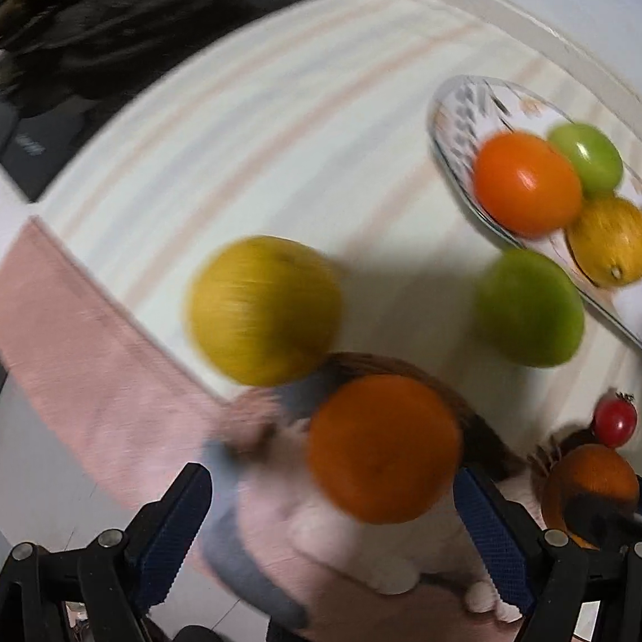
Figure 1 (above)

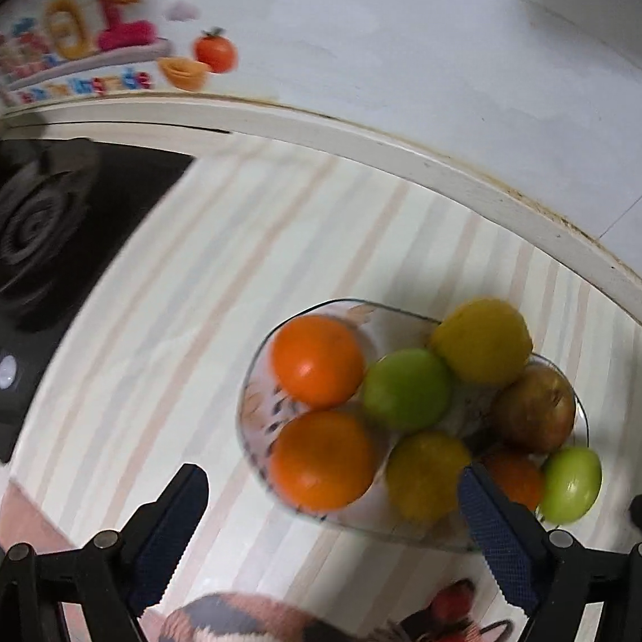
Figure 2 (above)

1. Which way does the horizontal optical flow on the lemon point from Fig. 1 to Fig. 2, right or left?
Right.
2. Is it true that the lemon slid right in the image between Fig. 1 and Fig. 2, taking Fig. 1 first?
Yes.
